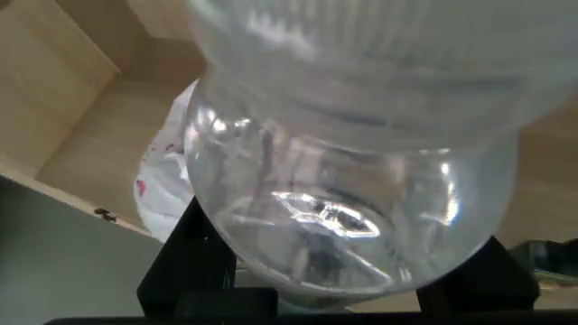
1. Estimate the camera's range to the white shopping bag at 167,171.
Approximately 18.5 inches.
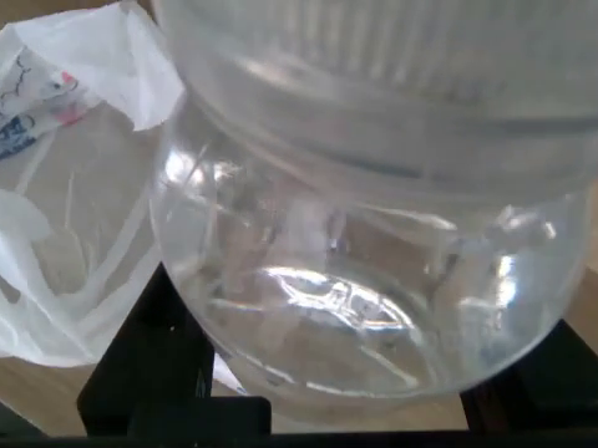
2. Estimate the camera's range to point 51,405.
Approximately 12.5 inches.
